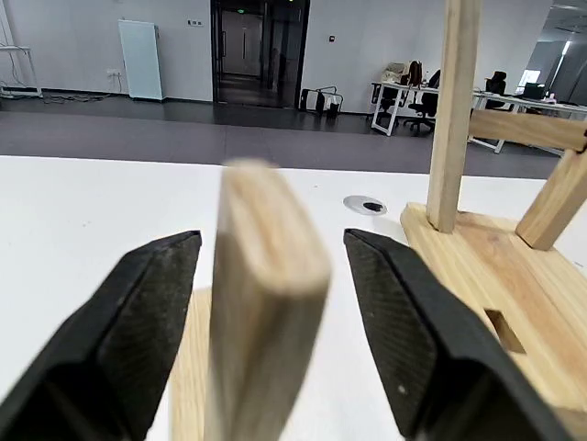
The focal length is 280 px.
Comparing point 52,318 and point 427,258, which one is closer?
point 52,318

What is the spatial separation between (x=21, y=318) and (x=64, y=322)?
20.6 centimetres

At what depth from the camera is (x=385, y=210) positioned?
0.43 m

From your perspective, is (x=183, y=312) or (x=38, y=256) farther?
(x=38, y=256)

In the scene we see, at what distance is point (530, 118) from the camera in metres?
0.27

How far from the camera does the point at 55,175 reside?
0.41 m

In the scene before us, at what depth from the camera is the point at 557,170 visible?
290mm

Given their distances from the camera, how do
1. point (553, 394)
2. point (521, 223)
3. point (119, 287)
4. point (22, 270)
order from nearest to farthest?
point (119, 287) < point (553, 394) < point (22, 270) < point (521, 223)

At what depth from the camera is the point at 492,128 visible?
27.3cm

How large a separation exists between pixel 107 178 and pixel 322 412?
1.404ft

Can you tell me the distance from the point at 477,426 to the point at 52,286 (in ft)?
0.94

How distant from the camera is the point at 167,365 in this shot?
0.07 meters

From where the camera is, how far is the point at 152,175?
44.2cm

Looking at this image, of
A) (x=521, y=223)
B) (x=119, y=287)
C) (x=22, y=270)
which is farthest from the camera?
(x=521, y=223)

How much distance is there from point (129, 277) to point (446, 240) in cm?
31.1

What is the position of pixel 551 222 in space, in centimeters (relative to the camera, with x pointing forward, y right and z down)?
(28.8, 27.0, -0.9)

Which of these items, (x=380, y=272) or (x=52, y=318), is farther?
(x=52, y=318)

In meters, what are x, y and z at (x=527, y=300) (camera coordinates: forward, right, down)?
(0.229, 0.195, 0.057)

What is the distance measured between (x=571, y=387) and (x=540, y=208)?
20.6cm

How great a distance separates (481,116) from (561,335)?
0.661 ft

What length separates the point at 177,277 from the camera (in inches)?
3.09

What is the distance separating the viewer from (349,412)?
0.16 meters

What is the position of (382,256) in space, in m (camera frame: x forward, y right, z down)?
(0.069, 0.023, 0.006)
